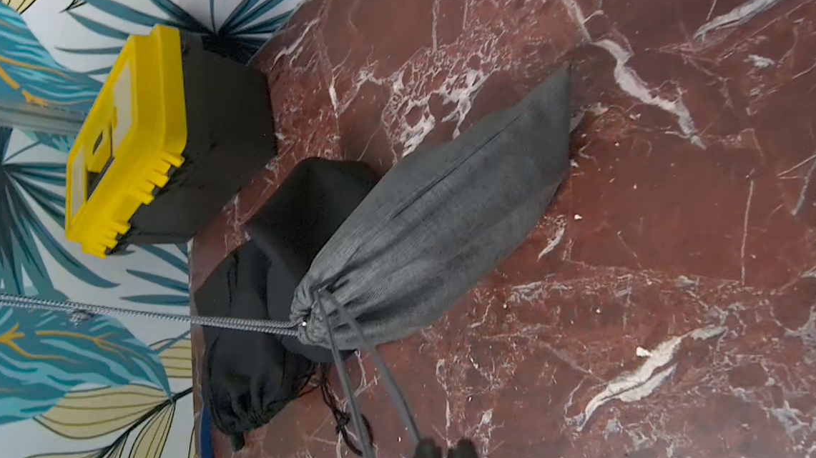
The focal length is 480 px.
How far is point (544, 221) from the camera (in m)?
0.398
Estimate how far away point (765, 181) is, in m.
0.299
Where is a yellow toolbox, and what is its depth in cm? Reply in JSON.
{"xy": [175, 141], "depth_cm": 57.5}
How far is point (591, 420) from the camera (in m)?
0.356
